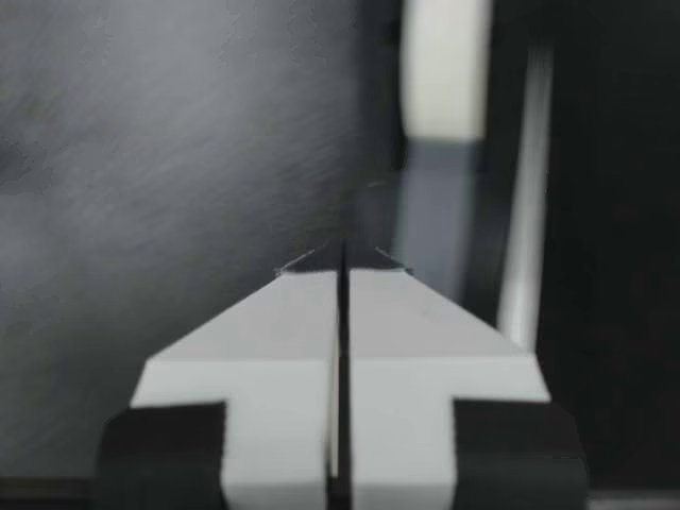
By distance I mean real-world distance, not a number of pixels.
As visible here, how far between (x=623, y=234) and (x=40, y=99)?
24.1 cm

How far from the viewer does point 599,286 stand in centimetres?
24.9

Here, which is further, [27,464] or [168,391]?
[27,464]

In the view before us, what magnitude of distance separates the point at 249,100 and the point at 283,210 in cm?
4.5

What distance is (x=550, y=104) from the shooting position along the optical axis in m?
0.241

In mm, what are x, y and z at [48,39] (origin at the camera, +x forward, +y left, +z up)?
(282, 120, 94)

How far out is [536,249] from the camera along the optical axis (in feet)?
0.826

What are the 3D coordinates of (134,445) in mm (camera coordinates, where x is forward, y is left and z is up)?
(59, 18, -16)

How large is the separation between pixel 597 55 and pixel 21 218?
0.245 m

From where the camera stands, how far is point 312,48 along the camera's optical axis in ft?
0.845

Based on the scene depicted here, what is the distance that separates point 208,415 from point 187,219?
0.228m

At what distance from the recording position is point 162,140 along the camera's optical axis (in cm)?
27.8

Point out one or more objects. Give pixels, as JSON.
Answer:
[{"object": "roll", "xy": [446, 69]}]

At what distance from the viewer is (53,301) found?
11.94 inches

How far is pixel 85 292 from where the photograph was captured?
11.77 inches

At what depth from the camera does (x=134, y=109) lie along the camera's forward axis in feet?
0.915

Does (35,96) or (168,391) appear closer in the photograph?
(168,391)
